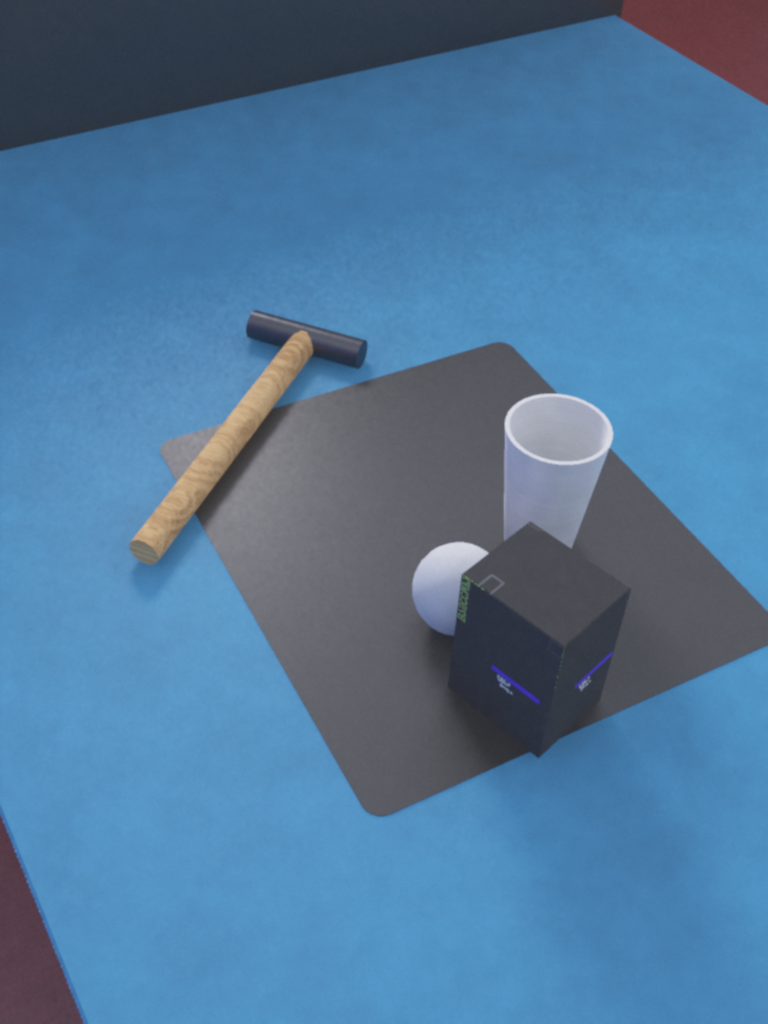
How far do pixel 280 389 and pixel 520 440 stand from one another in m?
0.241

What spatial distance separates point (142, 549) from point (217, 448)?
0.376 ft

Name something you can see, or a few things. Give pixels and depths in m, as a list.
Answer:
- cup (550,481): 0.827 m

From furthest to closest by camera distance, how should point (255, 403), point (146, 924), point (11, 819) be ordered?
point (255, 403)
point (11, 819)
point (146, 924)

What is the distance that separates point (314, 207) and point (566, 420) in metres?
0.510

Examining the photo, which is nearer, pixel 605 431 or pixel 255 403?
pixel 605 431

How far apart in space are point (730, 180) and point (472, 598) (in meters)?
0.812

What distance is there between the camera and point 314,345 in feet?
3.467

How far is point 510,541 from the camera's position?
752 mm

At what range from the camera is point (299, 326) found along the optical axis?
106.3 centimetres

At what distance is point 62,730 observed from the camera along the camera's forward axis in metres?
0.780

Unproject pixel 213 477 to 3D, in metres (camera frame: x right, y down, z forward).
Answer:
(-0.136, -0.027, 0.932)

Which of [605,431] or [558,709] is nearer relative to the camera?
[558,709]

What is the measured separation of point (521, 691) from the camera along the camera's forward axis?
0.750 metres

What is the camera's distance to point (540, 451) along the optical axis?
89.5 cm

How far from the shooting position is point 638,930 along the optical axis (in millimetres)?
695

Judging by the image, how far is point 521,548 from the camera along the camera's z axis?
29.46 inches

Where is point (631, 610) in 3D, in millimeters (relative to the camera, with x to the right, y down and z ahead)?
(184, 73, 871)
